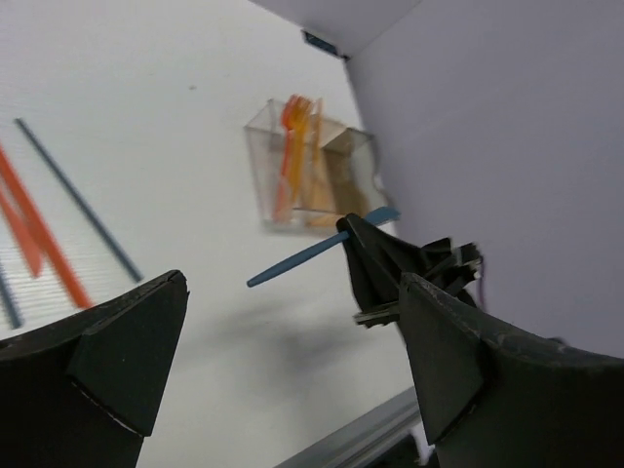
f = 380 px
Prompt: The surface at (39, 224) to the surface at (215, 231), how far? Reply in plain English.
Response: The distance from the surface at (39, 224) to the surface at (215, 231) is 18.2 centimeters.

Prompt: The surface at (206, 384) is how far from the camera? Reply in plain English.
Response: The surface at (206, 384) sits 40.0 centimeters from the camera.

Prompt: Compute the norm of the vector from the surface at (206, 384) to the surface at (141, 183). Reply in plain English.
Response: The vector from the surface at (206, 384) to the surface at (141, 183) has a length of 22.8 centimeters.

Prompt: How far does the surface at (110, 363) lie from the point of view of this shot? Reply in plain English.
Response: The camera is separated from the surface at (110, 363) by 9.3 centimeters.

